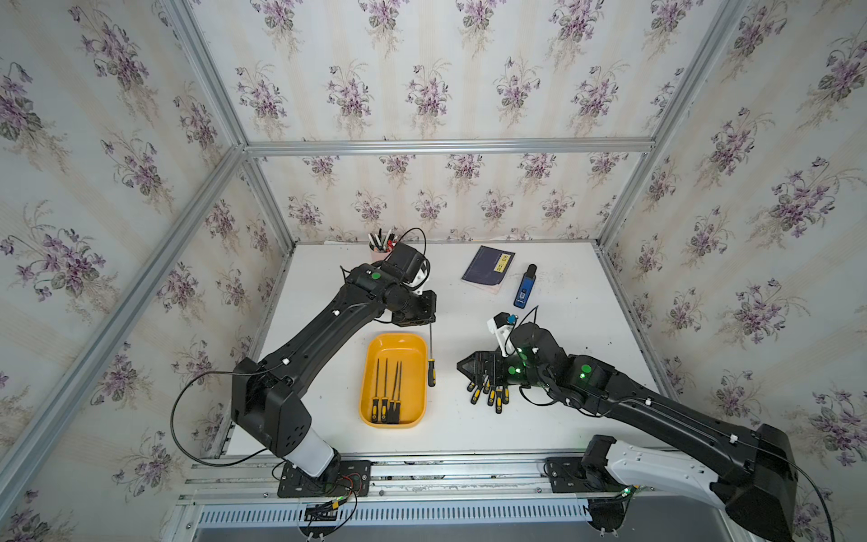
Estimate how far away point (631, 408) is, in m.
0.486
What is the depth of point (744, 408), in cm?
73.0
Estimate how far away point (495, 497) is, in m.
0.729
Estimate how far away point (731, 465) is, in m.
0.416
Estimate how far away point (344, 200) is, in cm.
113.3
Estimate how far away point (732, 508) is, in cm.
44.0
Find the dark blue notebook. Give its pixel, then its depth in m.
(487, 272), 1.124 m
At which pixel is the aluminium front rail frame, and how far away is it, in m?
(459, 501), 0.727 m
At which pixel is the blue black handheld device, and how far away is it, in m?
(521, 299), 1.035 m
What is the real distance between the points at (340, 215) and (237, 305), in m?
0.441
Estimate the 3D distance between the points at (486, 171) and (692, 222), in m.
0.579
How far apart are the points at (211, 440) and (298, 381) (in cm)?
61.7
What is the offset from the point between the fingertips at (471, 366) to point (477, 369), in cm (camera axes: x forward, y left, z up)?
-9.9, -0.1, 2.1
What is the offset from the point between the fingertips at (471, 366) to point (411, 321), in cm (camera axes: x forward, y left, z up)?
-4.7, 13.1, 10.7
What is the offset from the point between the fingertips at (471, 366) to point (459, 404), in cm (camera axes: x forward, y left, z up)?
11.5, 1.7, -13.2
